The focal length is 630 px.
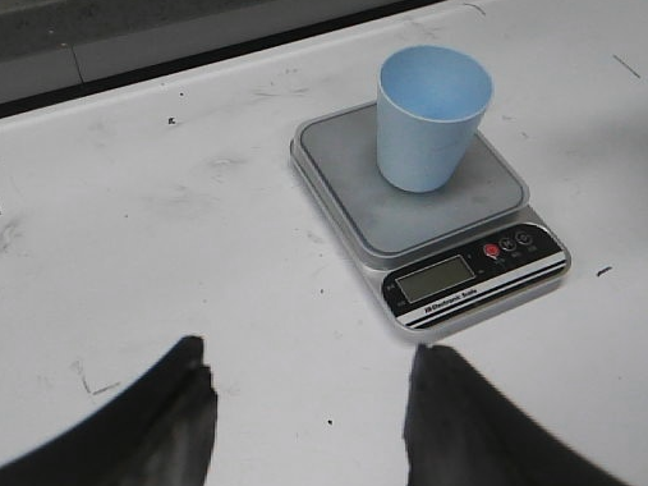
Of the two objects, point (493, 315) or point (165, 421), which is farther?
point (493, 315)

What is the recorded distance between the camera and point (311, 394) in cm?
40.3

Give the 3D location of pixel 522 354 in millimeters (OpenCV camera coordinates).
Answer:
(134, 76, 428)

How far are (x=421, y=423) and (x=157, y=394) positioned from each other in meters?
0.049

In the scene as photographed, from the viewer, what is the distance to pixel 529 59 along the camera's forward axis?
0.626 meters

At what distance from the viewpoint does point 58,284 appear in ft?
1.455

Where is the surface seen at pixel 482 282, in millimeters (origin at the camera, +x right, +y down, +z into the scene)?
(110, 27, 437)

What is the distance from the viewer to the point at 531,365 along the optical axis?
424 mm

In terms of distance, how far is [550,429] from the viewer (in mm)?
397

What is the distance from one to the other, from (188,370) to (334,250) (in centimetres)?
36.9

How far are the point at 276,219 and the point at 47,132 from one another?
0.214 m

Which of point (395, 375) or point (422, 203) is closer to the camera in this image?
point (395, 375)

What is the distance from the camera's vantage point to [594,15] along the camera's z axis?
0.677m

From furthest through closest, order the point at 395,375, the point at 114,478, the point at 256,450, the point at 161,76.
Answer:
the point at 161,76 → the point at 395,375 → the point at 256,450 → the point at 114,478

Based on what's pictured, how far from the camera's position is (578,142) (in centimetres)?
55.7

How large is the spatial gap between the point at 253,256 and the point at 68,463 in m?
0.392

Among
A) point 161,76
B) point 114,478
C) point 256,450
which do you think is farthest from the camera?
point 161,76

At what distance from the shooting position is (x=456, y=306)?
426mm

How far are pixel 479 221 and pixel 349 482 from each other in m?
0.201

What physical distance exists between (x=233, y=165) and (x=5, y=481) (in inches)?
18.13

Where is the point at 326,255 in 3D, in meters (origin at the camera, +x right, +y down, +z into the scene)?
(0.002, 0.009, 0.469)

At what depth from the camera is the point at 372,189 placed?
0.460 meters
